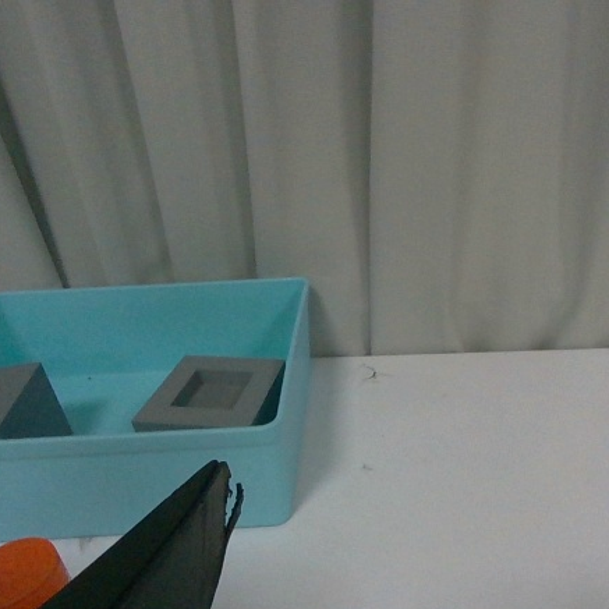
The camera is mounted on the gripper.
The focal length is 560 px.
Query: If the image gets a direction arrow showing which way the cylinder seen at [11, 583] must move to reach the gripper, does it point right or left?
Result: right
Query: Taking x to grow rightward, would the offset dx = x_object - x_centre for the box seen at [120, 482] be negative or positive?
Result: negative
